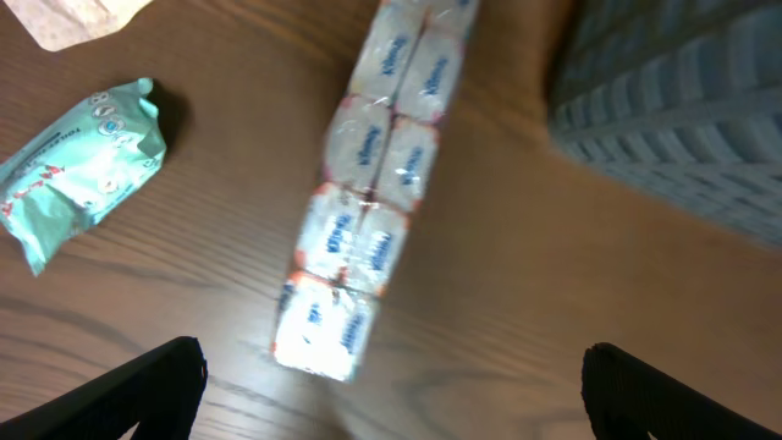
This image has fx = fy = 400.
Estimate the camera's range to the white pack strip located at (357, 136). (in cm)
23 cm
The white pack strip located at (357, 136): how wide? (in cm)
3 cm
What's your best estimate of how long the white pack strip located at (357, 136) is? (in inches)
2 in
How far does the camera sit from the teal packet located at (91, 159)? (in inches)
9 in
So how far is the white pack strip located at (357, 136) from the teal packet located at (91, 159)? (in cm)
16 cm
